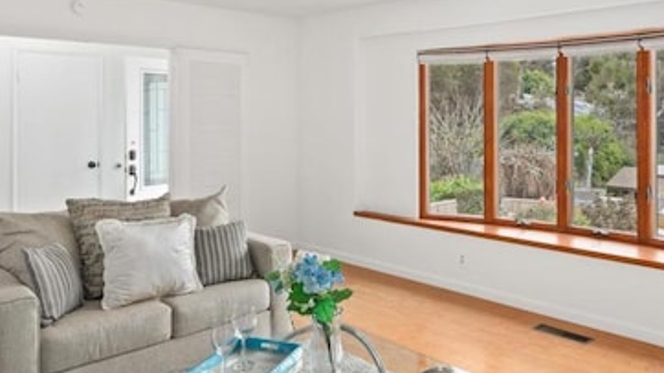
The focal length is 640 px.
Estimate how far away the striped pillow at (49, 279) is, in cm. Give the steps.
Edges: (36, 246), (57, 321)
True size ≈ 33.8 cm
Size in pixels = √((57 - 36)² + (321 - 246)²) = 78 px
Distance from the camera = focal length × true size / size in pixels = 640 × 33.8 / 78 = 277.3 cm
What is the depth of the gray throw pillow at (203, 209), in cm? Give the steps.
Edges: (171, 216), (227, 202)
True size ≈ 32.8 cm
Size in pixels = √((227 - 171)² + (216 - 202)²) = 58 px
Distance from the camera = focal length × true size / size in pixels = 640 × 32.8 / 58 = 361.9 cm
